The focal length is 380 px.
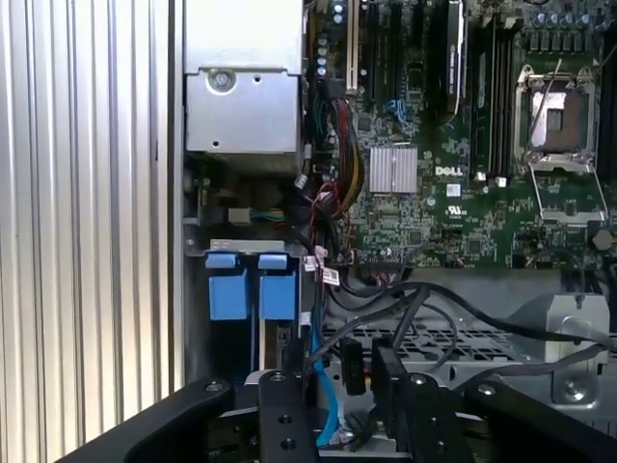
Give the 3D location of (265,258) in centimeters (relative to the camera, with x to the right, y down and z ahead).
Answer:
(-2.5, 1.3, 22.5)

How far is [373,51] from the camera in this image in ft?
1.155

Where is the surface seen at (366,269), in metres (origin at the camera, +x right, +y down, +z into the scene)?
(0.056, 0.031, 0.365)

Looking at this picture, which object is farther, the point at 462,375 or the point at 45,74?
the point at 45,74

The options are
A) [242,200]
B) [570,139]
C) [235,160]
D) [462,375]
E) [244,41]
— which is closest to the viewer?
[244,41]

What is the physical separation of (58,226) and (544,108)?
47.9cm

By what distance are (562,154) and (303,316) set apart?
0.950 ft

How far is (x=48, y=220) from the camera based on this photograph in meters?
0.366

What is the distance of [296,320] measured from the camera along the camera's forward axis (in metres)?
0.236

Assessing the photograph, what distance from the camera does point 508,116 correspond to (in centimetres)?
35.0

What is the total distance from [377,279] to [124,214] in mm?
252

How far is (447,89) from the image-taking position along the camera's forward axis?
29.0 cm

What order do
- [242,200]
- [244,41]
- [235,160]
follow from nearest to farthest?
[244,41]
[235,160]
[242,200]

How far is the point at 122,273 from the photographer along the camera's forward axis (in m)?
0.373

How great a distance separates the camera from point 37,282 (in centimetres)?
37.1

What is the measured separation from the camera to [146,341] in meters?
0.377

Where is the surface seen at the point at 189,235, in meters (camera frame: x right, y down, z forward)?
(-0.072, -0.001, 0.231)

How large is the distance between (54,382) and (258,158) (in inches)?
12.71

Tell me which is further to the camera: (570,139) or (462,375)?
(570,139)

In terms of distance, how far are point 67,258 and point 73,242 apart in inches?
0.64

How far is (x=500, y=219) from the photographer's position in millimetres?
365

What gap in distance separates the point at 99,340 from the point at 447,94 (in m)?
0.387
